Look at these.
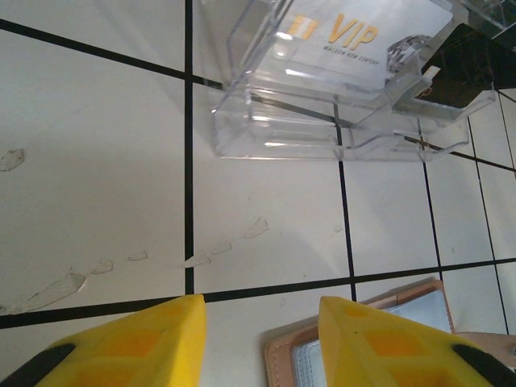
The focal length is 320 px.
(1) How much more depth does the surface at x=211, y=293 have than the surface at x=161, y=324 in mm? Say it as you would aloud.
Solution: Sixty-three millimetres
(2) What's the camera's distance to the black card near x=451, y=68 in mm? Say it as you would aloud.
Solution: One hundred eighty-one millimetres
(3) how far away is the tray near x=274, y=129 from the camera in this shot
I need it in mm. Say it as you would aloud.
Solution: One hundred seventy-two millimetres
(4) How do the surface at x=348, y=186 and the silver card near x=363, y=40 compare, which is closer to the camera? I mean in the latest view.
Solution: The silver card near x=363, y=40
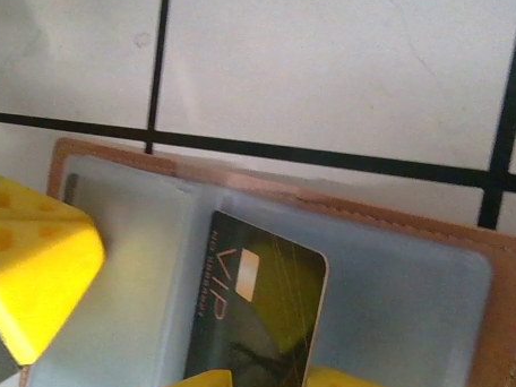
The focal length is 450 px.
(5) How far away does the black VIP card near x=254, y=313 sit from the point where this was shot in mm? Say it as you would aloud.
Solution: One hundred five millimetres
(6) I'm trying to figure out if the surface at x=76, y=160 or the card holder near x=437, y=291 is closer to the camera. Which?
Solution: The card holder near x=437, y=291
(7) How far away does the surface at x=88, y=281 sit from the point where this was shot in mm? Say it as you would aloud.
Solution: One hundred thirty millimetres
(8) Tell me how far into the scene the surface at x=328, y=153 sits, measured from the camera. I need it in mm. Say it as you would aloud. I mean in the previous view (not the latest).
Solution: One hundred ninety-three millimetres
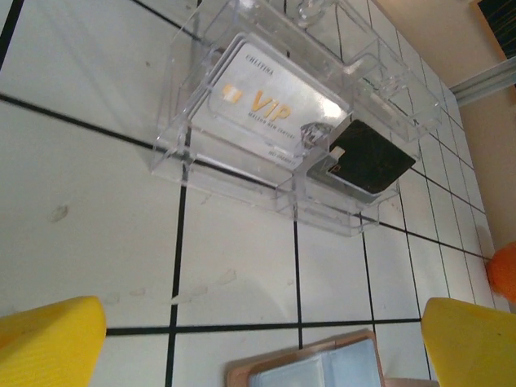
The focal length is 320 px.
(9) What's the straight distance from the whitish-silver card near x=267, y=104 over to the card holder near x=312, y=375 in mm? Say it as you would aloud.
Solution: One hundred seventy-seven millimetres
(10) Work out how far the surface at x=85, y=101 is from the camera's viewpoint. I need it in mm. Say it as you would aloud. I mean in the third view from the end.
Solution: One hundred twenty-two millimetres
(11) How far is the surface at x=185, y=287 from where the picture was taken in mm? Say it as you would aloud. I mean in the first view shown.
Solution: One hundred thirty millimetres
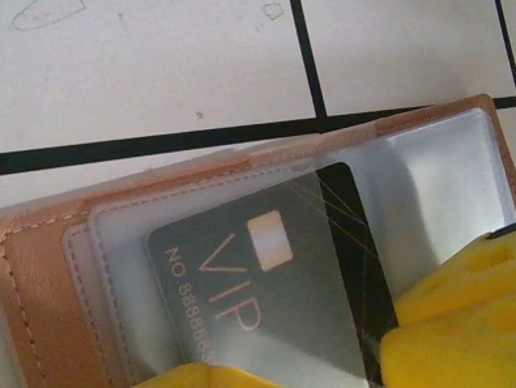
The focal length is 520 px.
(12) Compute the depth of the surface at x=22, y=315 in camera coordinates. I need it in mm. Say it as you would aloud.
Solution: Eighty-three millimetres
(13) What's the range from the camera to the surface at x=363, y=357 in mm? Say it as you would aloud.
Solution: One hundred twenty millimetres
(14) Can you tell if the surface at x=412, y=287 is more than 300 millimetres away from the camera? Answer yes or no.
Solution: No
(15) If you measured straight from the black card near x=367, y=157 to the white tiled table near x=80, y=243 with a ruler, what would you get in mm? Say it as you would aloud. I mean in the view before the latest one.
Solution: One hundred ninety-six millimetres
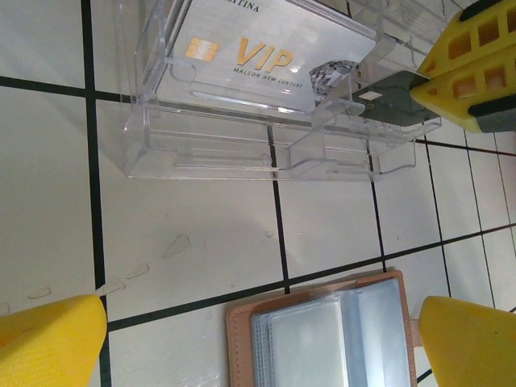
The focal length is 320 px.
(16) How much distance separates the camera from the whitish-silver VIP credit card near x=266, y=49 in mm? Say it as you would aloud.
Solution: One hundred twenty-nine millimetres
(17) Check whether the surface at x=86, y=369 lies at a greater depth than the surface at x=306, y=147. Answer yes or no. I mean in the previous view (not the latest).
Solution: No
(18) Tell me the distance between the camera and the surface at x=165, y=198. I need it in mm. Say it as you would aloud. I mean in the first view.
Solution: One hundred thirty-two millimetres
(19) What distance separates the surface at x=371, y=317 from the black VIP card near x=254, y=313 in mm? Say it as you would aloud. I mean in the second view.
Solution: Twenty-seven millimetres
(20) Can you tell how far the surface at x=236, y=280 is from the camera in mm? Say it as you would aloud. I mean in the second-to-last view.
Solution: One hundred four millimetres
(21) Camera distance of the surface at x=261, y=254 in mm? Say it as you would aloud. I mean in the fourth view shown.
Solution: One hundred nine millimetres
